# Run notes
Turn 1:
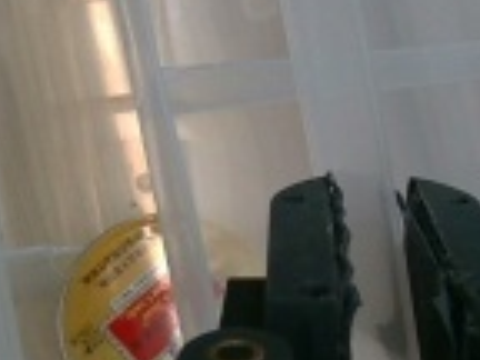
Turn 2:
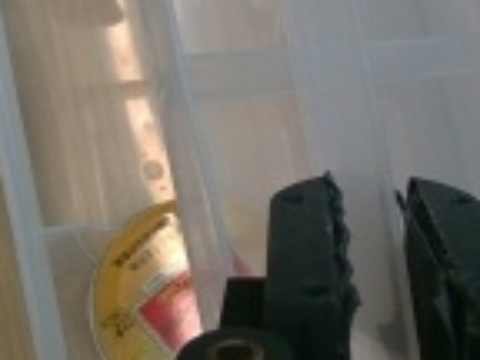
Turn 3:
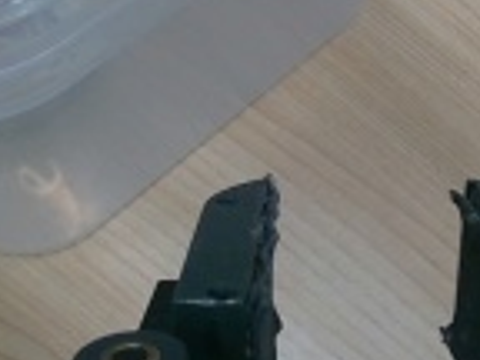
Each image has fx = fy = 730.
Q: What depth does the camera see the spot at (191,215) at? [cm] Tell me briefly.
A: Roughly 23.6 cm from the viewpoint.
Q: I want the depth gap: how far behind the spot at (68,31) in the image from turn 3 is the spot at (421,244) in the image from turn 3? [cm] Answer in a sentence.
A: I'd say 9.2 cm.
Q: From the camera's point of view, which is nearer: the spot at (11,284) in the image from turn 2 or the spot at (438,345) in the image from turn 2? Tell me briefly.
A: Closer: the spot at (438,345) in the image from turn 2
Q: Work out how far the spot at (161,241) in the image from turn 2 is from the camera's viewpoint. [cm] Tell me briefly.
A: Estimated at 23.5 cm.
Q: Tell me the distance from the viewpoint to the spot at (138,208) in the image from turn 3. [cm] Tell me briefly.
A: 23.6 cm, roughly.
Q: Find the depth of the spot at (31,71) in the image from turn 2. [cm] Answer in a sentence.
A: The depth is 26.3 cm.
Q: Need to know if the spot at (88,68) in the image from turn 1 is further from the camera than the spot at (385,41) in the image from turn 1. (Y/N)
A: Y
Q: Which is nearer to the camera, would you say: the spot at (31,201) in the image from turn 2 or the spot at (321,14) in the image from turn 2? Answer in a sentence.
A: Pretty sure it's the spot at (321,14) in the image from turn 2.
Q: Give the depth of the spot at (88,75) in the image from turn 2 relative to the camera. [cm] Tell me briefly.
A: Maybe 26.9 cm.
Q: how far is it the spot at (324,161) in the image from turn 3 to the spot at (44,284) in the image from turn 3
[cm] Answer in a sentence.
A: I get 9.9 cm.
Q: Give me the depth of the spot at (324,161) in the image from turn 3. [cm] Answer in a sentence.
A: The spot at (324,161) in the image from turn 3 sits about 24.8 cm away.
